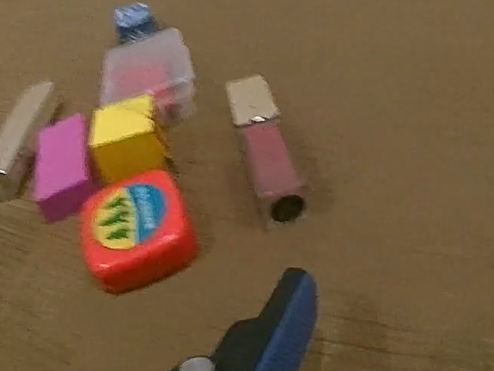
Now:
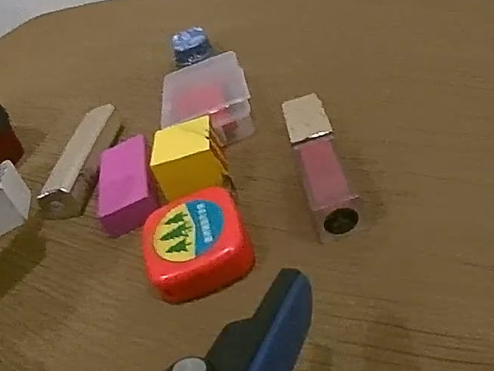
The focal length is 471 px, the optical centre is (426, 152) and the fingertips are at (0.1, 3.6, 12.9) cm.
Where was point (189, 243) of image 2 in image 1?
[130, 229]
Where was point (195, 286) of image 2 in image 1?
[137, 275]
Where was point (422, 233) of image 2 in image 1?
[373, 222]
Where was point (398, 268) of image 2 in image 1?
[349, 259]
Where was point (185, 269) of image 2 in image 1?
[126, 257]
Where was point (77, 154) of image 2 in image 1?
[15, 133]
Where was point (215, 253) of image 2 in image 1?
[157, 241]
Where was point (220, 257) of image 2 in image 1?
[162, 245]
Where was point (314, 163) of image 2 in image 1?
[260, 147]
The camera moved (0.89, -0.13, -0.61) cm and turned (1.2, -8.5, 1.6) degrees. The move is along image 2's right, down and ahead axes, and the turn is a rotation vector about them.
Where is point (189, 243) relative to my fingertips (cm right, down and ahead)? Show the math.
Same point in image 1: (130, 229)
Lens distortion: too large to triangulate
Estimated depth ≈ 16.9 cm
Right of the camera ≈ -9.5 cm
Down from the camera ≈ 3.6 cm
Offset = (right, down, depth) - fingertips = (-9.5, 3.6, 16.9) - (0.1, 3.6, 12.9) = (-9.6, 0.0, 4.0) cm
Would closing now pinch that exact spot? no
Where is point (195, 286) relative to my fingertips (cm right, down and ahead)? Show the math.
Same point in image 1: (137, 275)
Lens distortion: too large to triangulate
Estimated depth ≈ 16.5 cm
Right of the camera ≈ -9.1 cm
Down from the camera ≈ 5.3 cm
Offset = (right, down, depth) - fingertips = (-9.1, 5.3, 16.5) - (0.1, 3.6, 12.9) = (-9.2, 1.7, 3.6) cm
Would closing now pinch that exact spot? no
